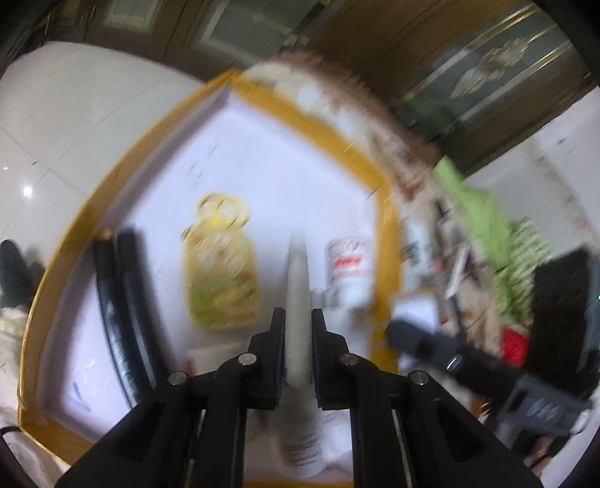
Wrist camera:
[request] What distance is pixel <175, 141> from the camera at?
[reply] Around 5.9 in
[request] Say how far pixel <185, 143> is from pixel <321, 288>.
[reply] Around 6.6 in
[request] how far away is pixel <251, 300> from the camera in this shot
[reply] Around 6.0 in
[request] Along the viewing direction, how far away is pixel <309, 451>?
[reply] Around 4.1 in
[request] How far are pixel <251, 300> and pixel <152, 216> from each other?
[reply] Around 3.5 in
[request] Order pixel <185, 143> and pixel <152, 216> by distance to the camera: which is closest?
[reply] Pixel <152, 216>
